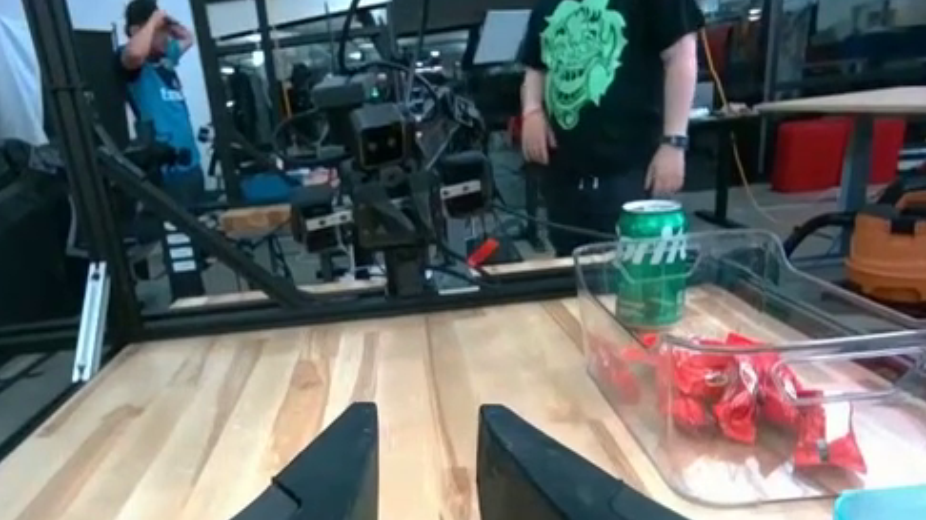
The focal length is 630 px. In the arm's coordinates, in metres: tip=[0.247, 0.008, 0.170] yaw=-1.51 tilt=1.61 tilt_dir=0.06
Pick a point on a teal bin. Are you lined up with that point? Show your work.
Teal bin: at (925, 519)
Spot straight below the gripper: below the image
Gap right in the image ≈ 0.205 m
Gap up in the image ≈ 0.125 m
Image right, in the arm's axes = (cos(yaw), sin(yaw)) = (cos(-1.51), sin(-1.51)) = (0.061, -0.998)
Image up, in the arm's axes = (-sin(yaw), cos(yaw)) = (0.998, 0.061)
Move = gap right * image right + gap up * image up = 0.205 * (0.061, -0.998) + 0.125 * (0.998, 0.061) = (0.137, -0.197) m
Goal = tip + move = (0.247, 0.008) + (0.137, -0.197) = (0.384, -0.189) m
Length of the move = sqrt(0.137^2 + (-0.197)^2) = 0.240 m
Lined up (within 0.02 m)? 0.240 >= 0.02, so no
